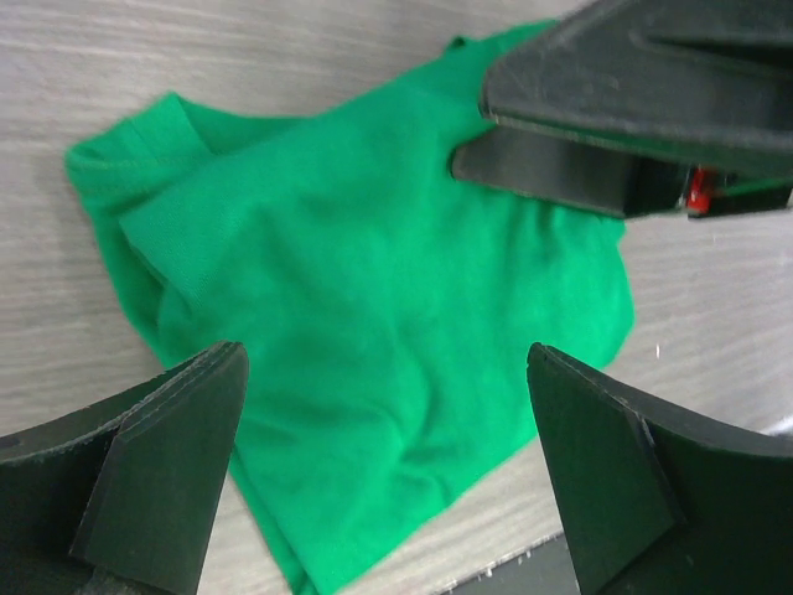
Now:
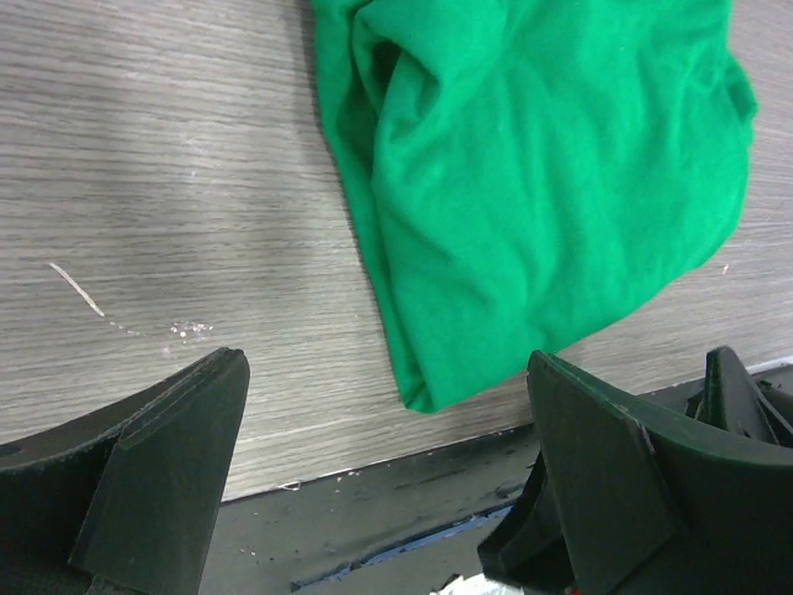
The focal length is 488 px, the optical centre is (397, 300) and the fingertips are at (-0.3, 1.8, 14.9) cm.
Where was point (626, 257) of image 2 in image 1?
[508, 382]
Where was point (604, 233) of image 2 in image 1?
[471, 365]
